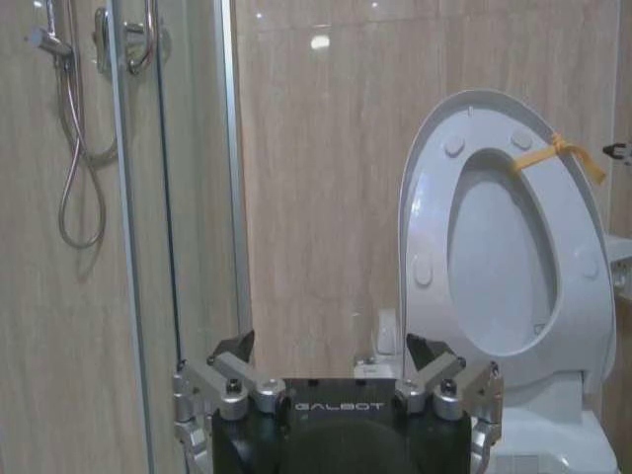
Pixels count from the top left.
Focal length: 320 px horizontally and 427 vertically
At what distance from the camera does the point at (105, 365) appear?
1004 mm.
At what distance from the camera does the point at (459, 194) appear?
665 mm.
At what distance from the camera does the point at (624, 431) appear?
879 mm.
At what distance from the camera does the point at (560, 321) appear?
563 mm.
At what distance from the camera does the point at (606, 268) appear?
560 mm.
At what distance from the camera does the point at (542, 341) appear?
566 mm.
